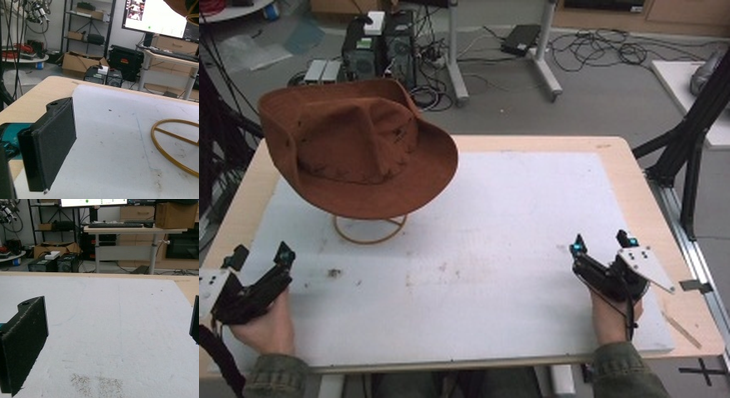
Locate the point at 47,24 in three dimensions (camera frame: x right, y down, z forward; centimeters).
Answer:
(-84.1, -124.3, 312.8)

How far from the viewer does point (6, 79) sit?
219.4 cm

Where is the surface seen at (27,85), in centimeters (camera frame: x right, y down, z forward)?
(-78.9, -16.1, 212.8)

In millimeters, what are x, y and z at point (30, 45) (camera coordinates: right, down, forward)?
(-1034, -813, 2910)

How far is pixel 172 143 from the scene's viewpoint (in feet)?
0.884

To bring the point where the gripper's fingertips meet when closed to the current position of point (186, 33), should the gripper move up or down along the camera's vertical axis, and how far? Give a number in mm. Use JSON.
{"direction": "up", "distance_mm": 689}

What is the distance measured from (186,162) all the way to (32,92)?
1.075 feet

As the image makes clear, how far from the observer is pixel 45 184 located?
7.6cm

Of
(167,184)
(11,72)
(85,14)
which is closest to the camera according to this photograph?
(167,184)

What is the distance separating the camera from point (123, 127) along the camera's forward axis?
0.972ft

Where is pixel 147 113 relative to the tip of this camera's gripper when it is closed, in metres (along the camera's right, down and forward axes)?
(0.071, 0.022, 0.247)

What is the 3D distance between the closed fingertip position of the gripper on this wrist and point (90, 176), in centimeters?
11.6

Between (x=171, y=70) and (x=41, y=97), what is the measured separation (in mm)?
2447

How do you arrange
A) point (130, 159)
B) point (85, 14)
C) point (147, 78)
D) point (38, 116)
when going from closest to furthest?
point (130, 159), point (38, 116), point (147, 78), point (85, 14)

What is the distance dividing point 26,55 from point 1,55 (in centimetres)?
159.0

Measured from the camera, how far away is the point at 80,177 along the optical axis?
0.191 metres

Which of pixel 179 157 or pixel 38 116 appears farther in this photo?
pixel 38 116

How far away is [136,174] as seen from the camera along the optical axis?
0.200 metres

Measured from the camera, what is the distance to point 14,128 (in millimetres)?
84

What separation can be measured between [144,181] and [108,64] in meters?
2.607

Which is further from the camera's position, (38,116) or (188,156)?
(38,116)

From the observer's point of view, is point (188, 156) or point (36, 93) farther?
point (36, 93)

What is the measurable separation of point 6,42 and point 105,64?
137.9 cm

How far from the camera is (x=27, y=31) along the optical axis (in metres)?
3.183

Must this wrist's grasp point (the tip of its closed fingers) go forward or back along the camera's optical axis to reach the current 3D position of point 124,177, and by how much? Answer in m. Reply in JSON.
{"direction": "forward", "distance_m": 0.085}

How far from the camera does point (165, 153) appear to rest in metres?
0.235

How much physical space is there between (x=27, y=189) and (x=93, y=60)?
248.6cm
